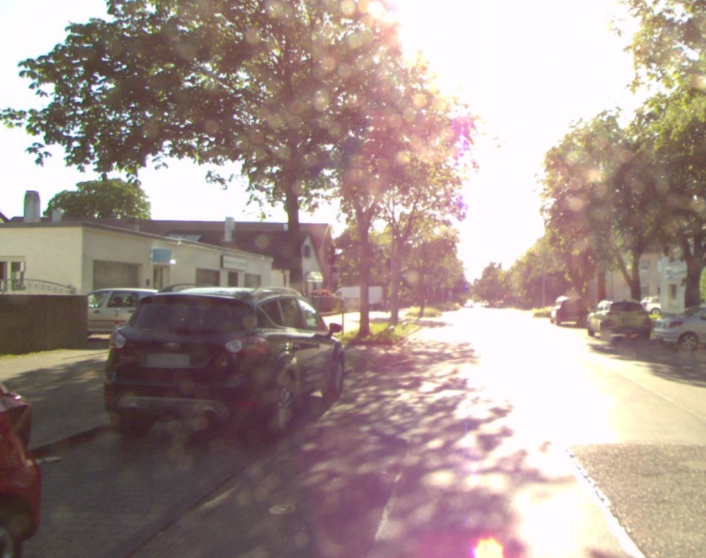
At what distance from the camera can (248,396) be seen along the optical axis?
20.0 feet

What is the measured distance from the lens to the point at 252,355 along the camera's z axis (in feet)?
20.4

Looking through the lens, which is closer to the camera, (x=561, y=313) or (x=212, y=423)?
(x=212, y=423)

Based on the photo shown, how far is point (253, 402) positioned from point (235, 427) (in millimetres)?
282

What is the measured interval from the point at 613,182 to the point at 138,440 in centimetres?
1907

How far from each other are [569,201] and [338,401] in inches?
797

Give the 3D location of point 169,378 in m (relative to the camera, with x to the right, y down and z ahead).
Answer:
(-1.69, 0.97, 6.14)

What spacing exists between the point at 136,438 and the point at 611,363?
38.0ft

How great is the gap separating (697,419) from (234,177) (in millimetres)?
12640

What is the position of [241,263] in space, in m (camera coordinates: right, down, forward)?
(-5.32, -0.75, 31.96)

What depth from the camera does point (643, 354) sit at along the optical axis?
16.6 meters

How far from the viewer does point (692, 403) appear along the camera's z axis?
8587 mm

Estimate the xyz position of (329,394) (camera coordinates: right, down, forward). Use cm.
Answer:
(-27, 174, 892)

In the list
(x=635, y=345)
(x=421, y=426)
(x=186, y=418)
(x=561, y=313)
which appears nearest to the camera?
(x=186, y=418)

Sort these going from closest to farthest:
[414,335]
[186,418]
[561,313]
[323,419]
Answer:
[186,418]
[323,419]
[414,335]
[561,313]

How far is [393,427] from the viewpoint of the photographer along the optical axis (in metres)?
7.65

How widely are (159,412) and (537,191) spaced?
30247 mm

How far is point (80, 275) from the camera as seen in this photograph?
20135 mm

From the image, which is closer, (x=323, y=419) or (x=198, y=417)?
(x=198, y=417)

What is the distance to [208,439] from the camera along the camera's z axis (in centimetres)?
738

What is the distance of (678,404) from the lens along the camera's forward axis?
331 inches

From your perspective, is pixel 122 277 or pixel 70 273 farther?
pixel 122 277

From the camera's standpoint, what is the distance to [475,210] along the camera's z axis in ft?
87.2
